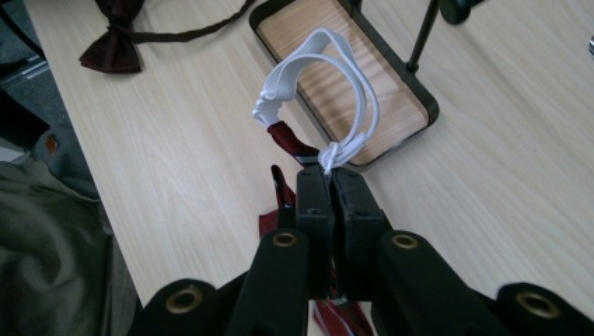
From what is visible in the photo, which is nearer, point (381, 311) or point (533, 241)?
point (381, 311)

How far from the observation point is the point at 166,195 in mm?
306

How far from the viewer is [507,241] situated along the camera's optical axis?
0.27 metres

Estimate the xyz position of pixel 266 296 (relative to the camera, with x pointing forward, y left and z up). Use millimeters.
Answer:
(54, 5, -23)

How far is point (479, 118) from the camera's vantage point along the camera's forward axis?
29.2cm

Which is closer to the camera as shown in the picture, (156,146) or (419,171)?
(419,171)

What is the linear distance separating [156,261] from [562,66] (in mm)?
437

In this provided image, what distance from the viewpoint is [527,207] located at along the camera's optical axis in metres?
0.27

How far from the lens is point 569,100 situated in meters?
0.29

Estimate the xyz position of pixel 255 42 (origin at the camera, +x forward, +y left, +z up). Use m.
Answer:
(0.334, 0.045, 0.138)

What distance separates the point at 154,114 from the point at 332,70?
195mm

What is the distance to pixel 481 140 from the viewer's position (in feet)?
0.94

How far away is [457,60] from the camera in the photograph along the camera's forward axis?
1.009 ft

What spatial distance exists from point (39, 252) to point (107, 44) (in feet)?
0.77

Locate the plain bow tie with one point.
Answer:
(115, 45)

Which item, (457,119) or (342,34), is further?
(342,34)

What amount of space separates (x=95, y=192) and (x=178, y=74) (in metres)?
0.18

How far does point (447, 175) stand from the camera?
0.931ft
